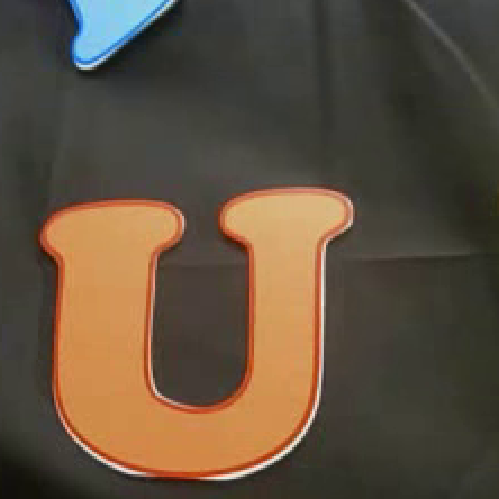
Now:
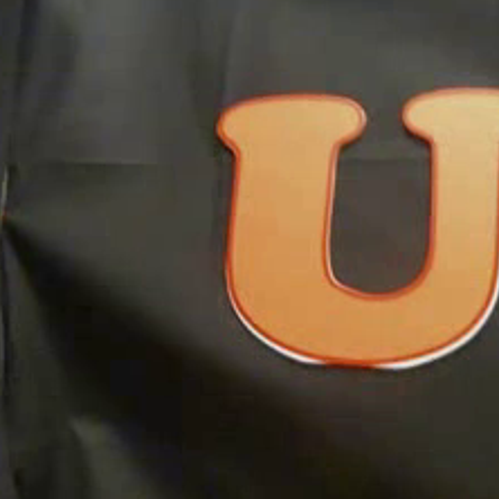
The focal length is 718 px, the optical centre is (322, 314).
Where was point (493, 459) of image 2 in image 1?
out of view
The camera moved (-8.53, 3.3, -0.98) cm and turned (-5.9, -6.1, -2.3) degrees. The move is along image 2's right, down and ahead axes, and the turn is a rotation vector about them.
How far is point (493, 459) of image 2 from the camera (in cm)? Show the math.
In image 1: out of view, so can't triangulate
Depth ≈ 52.2 cm
